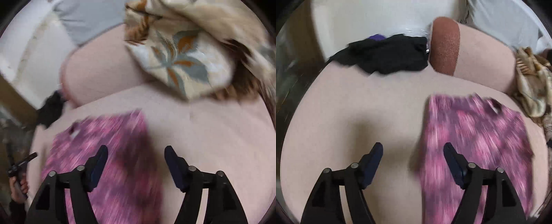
Input: Estimate the camera's range to the soft pale-pink sheet at (362, 106). In millimetres, please.
Output: Roughly 234 mm.
Input: Estimate the camera's range to the spot at (469, 157). In millimetres, please.
Output: Roughly 176 mm.
Input: Estimate the camera's range to the spot at (435, 118). In millimetres, please.
Output: Roughly 215 mm.
Input: Estimate the camera's range to the spot at (463, 80). In millimetres, please.
Output: Roughly 339 mm.
Input: Estimate the camera's range to the spot at (404, 170). In millimetres, please.
Output: Roughly 166 mm.
Input: Estimate the camera's range to the spot at (372, 100). In millimetres, please.
Output: Roughly 247 mm.
Input: The spot at (465, 169) — depth, in millimetres?
Output: Depth: 69 mm.
Input: Does the spot at (438, 186) fall at a range of less than 70 mm from the camera? Yes or no?
Output: No.
